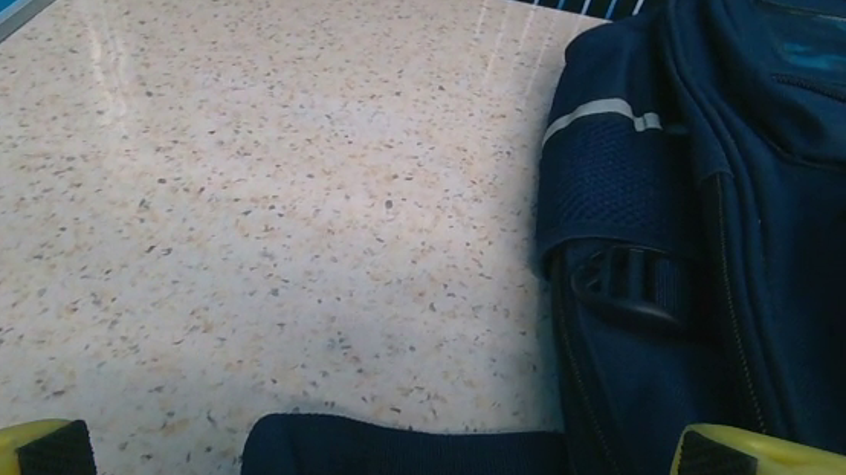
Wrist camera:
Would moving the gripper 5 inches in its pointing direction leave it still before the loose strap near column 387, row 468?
Nope.
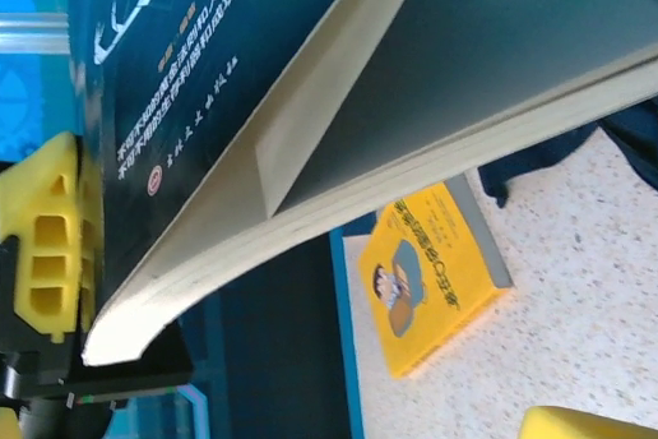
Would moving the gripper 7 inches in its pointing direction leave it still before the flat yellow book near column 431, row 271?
Yep.
